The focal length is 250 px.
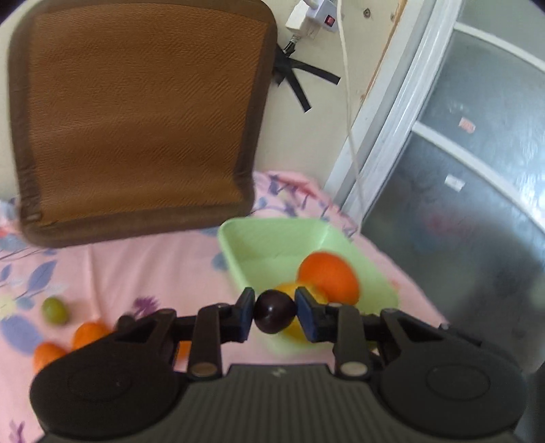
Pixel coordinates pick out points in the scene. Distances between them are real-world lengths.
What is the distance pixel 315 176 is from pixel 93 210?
46.0 cm

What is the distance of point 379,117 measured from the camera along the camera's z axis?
0.489 meters

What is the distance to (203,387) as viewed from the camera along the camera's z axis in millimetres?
50

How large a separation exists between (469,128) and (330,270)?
0.396m

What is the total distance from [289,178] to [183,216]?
0.749 ft

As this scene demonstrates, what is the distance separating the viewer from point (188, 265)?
26.8cm

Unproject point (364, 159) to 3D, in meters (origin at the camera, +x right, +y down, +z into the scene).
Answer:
(0.195, -0.171, 0.542)

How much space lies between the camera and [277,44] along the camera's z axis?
0.306 metres

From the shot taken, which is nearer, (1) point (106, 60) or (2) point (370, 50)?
(1) point (106, 60)

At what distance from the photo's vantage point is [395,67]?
1.368ft

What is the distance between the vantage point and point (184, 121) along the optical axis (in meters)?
0.302

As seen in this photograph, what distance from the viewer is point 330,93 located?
0.438m

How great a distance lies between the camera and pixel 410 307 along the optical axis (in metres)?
0.338

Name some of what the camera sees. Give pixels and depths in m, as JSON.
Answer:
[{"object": "dark plum", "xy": [274, 315], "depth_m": 0.131}, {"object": "pink tablecloth", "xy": [153, 266], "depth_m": 0.248}, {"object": "green basket", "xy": [273, 239], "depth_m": 0.313}, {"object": "woven brown mat", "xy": [136, 119], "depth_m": 0.263}]

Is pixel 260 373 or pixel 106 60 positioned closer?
pixel 260 373

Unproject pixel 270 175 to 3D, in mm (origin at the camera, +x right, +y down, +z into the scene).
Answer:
(-15, -109, 464)

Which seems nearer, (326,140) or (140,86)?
(140,86)

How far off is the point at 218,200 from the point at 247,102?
0.156 meters
